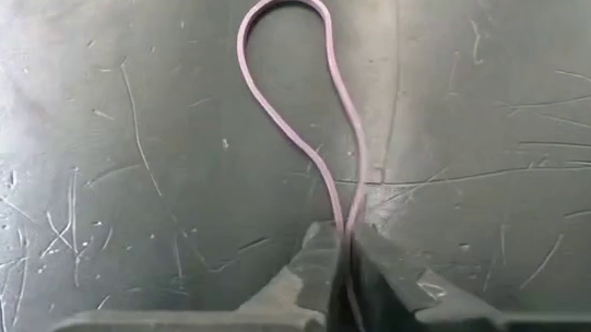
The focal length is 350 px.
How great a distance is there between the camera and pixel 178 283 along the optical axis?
87mm

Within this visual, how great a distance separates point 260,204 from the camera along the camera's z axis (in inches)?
3.50

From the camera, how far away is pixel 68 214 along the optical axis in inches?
3.62

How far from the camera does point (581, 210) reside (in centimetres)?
8.3

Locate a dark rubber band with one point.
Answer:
(294, 97)

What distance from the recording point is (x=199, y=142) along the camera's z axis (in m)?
0.093

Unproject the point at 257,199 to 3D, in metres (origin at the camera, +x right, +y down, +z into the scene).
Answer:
(-0.009, 0.008, 0.089)

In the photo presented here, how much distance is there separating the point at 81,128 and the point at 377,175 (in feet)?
0.256

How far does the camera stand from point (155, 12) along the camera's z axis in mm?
99

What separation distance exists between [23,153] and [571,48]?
0.147 metres

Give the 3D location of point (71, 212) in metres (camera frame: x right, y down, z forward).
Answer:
(-0.057, 0.012, 0.092)

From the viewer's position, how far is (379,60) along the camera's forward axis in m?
0.093

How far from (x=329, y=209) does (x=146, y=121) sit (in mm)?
53

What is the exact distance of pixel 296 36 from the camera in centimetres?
9.6

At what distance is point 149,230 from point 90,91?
0.041 m
